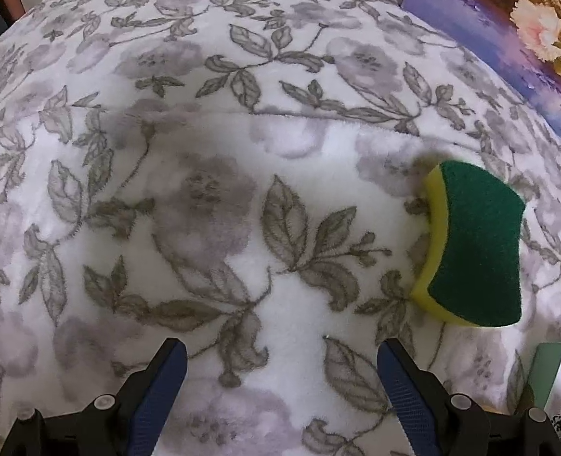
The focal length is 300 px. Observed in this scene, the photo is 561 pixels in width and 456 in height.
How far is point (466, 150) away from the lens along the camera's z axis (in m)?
0.18

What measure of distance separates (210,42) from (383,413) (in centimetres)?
29.4

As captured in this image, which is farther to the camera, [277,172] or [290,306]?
[277,172]

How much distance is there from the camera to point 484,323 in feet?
0.43

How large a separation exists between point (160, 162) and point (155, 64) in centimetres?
10.0

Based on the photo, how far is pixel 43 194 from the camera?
0.15 metres

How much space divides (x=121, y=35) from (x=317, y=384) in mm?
326

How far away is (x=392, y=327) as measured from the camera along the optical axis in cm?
15.3

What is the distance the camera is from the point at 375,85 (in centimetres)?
21.0

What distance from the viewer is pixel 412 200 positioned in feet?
0.59

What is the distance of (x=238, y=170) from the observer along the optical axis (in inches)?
6.71

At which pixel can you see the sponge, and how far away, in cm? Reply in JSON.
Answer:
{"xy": [479, 247], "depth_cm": 14.2}

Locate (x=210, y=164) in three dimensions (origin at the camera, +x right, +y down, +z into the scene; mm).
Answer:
(-41, -38, 170)

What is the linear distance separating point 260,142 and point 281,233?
5.6cm

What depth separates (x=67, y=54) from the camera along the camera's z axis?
198 mm

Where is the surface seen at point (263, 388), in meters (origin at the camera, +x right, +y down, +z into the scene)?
(-0.009, 0.082, 0.136)

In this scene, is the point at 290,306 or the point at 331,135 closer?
the point at 290,306

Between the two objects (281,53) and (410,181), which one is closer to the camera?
(410,181)
